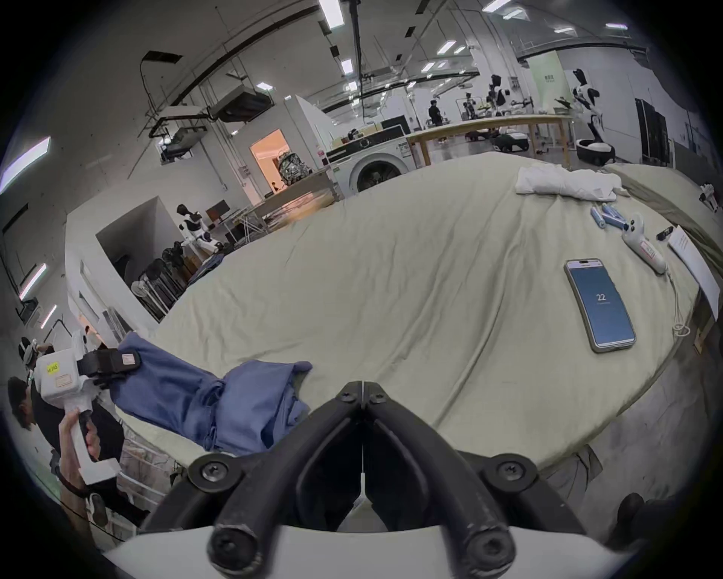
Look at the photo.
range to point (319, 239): 0.682 m.
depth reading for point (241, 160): 5.145 m.
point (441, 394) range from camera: 0.203 m.
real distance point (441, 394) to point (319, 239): 0.596 m.
